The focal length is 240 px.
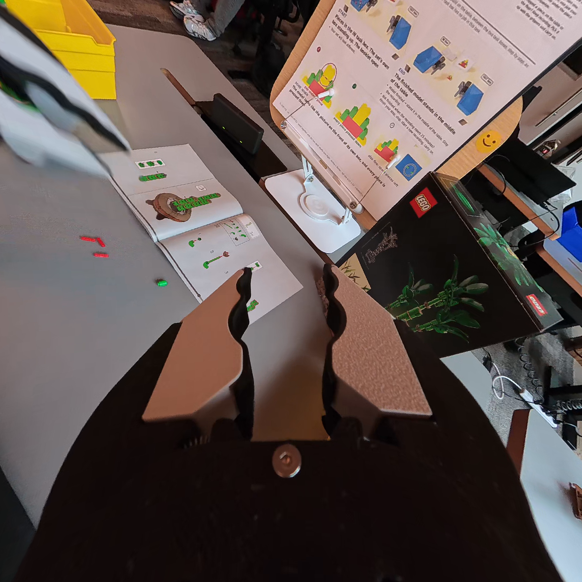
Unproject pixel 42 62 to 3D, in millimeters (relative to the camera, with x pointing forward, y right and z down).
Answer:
(188, -191, -176)

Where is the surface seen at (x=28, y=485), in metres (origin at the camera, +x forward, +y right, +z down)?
(0.228, -0.245, 0.182)

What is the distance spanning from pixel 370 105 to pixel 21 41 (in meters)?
0.383

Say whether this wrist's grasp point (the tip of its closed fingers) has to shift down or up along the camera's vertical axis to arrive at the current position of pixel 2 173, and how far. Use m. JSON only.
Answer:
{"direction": "up", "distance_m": 0.152}

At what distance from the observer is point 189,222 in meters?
0.417

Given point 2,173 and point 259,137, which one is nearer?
point 2,173

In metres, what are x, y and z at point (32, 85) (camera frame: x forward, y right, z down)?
(0.193, -0.204, -0.163)

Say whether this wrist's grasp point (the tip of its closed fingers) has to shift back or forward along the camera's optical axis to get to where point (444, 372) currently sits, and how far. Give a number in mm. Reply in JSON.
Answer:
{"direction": "back", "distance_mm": 80}

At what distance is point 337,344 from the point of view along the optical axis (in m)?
0.083

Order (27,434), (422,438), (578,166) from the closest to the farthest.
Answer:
(422,438), (27,434), (578,166)

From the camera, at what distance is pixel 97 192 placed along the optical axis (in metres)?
0.384

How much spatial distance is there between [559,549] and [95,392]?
746 mm

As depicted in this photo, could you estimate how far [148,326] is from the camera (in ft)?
1.081

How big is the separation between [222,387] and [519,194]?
164.7 cm

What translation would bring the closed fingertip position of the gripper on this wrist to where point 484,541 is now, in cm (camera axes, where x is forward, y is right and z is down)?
(-11.3, 3.3, 5.4)

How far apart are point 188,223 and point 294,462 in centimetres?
43.1

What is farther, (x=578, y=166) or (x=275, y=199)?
(x=578, y=166)

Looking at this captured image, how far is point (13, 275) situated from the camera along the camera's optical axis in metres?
0.295

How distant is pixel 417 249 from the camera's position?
29.3 centimetres

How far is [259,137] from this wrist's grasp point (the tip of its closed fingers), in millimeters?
514

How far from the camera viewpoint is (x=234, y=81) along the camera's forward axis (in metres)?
2.055

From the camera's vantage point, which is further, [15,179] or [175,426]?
[15,179]

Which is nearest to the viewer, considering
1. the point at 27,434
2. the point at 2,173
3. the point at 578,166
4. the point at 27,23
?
the point at 27,434

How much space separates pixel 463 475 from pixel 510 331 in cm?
24.2

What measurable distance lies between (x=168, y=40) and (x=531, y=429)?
1.274m

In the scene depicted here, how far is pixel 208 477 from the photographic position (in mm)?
48

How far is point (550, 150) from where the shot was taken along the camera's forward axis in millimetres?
1254
